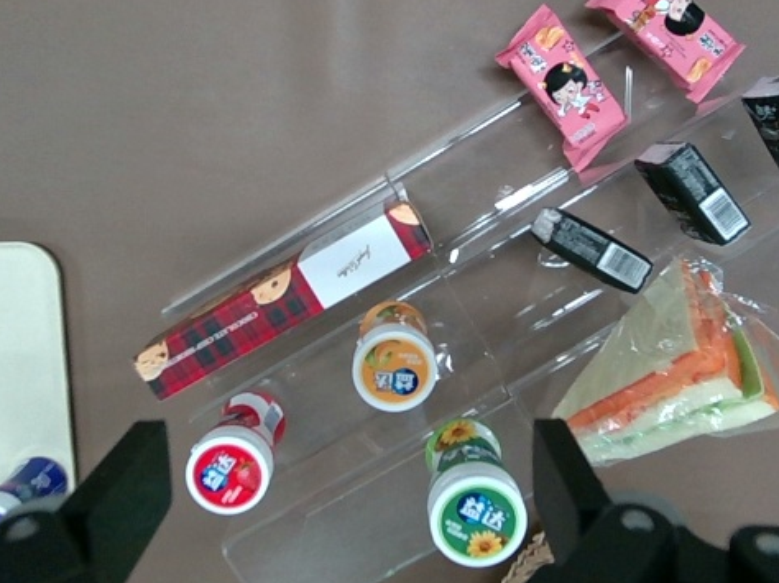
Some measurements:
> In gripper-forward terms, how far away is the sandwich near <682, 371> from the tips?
Approximately 17.8 centimetres
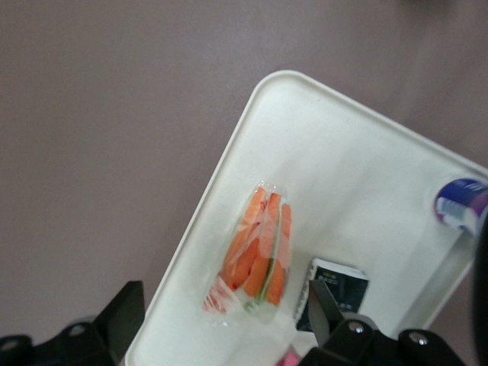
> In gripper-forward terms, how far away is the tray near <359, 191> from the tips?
Approximately 14.0 centimetres
